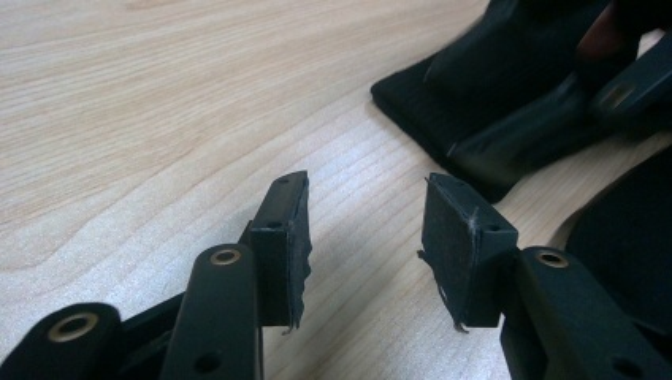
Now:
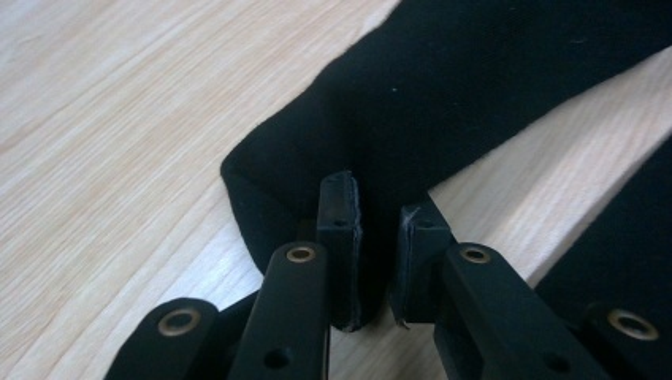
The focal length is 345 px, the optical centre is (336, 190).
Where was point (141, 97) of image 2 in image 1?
[277, 15]
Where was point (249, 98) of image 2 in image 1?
[374, 49]
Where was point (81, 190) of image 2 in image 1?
[216, 64]
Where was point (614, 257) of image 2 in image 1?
[624, 213]
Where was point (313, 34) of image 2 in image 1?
[424, 25]
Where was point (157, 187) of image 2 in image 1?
[292, 84]
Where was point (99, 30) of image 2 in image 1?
out of view
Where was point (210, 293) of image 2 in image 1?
[340, 170]
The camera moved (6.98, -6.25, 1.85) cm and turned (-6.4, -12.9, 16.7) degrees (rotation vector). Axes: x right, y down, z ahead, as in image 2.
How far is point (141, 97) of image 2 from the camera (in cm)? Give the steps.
Same point in image 1: (277, 15)
Lens distortion: small
With the camera's turn undone = (277, 15) rotated by (6.4, 12.9, -16.7) degrees = (298, -15)
Shift in x = 298 − 141 = 157 px
Pixels from centre = 298 − 336 = -38 px
Depth = (focal length × move right − pixels from centre × move ahead) ÷ shift = (345 × 6.98 − (-38) × 1.85) ÷ 157 = (2408.1 − (-70.3)) ÷ 157 = 2478.4 ÷ 157 = 15.8 cm
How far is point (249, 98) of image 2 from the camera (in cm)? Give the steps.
Same point in image 1: (374, 49)
Lens distortion: small
With the camera's turn undone = (374, 49) rotated by (6.4, 12.9, -16.7) degrees = (406, -22)
Shift in x = 406 − 249 = 157 px
Pixels from centre = 406 − 336 = 70 px
Depth = (focal length × move right − pixels from centre × move ahead) ÷ shift = (345 × 6.98 − 70 × 1.85) ÷ 157 = (2408.1 − 129.5) ÷ 157 = 2278.6 ÷ 157 = 14.5 cm
